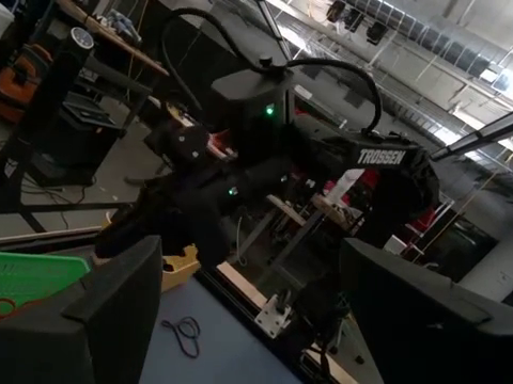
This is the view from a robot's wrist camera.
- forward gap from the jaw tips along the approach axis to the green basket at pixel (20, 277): 9.4 inches
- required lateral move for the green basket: left
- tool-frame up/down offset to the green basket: 6.6 inches down
